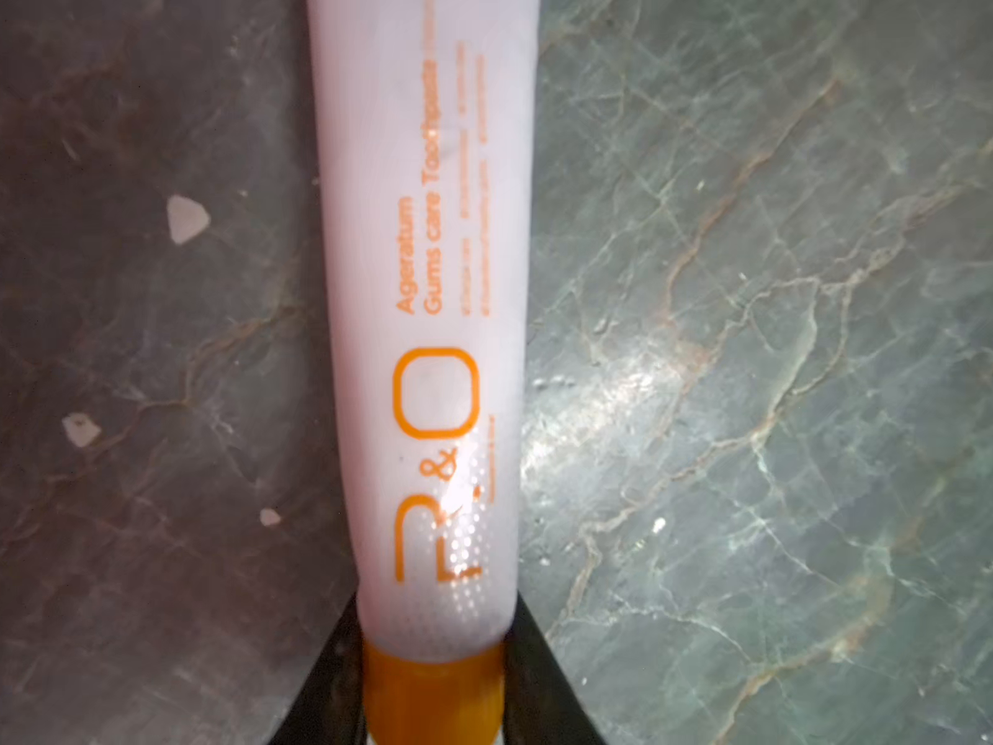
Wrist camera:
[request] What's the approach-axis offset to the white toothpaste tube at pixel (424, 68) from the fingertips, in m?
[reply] 0.019 meters
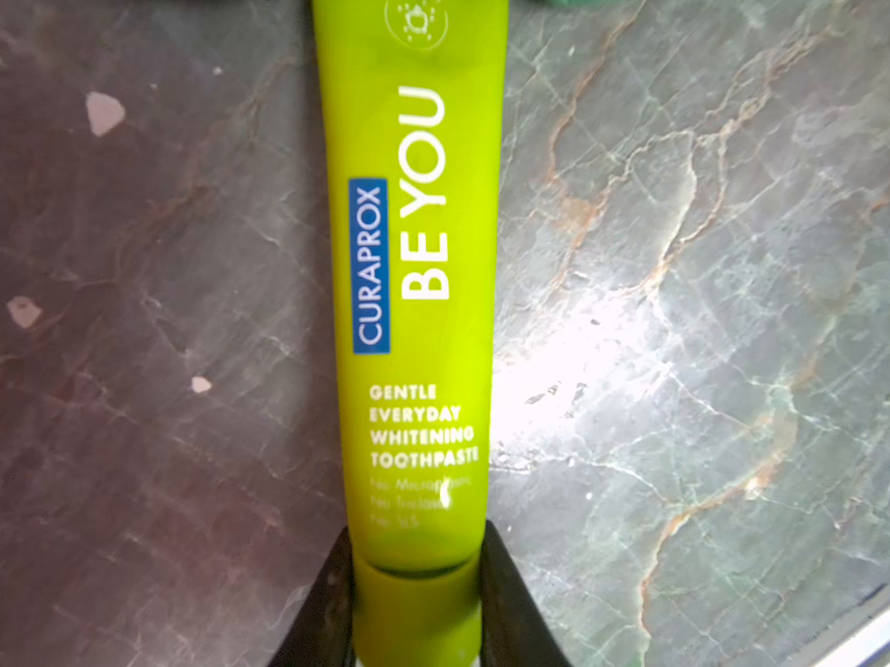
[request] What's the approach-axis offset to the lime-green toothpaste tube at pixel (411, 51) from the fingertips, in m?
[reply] 0.027 meters
